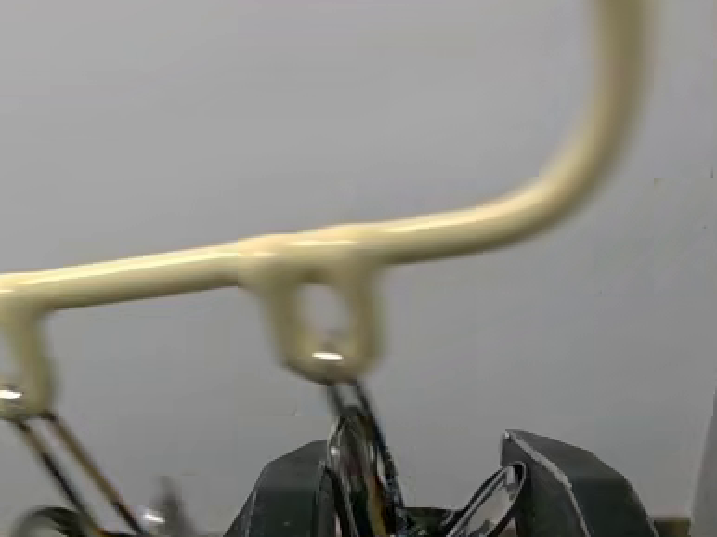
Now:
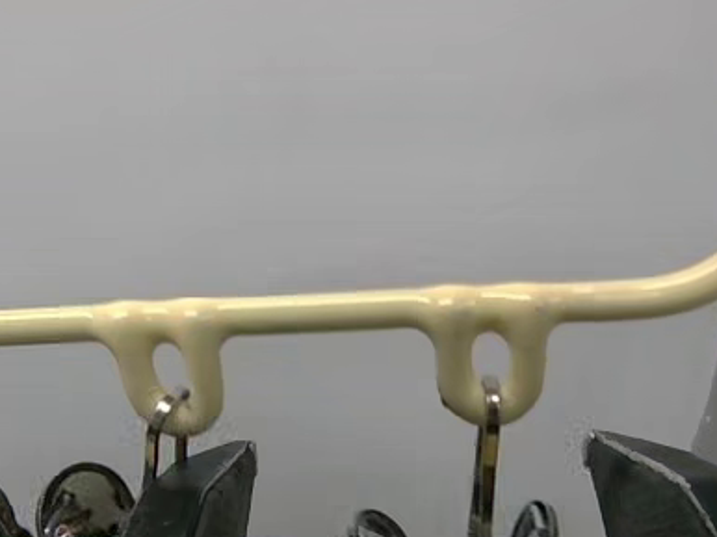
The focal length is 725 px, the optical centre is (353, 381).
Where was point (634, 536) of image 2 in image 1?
on the gripper
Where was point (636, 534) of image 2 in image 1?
on the gripper
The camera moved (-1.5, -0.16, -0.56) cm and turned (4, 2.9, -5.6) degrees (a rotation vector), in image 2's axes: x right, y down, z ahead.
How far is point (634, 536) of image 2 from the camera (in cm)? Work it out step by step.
In image 1: it moves with the camera, so can't triangulate
Depth ≈ 9.2 cm
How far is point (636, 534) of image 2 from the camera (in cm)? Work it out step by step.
In image 1: it moves with the camera, so can't triangulate
Depth ≈ 9.1 cm
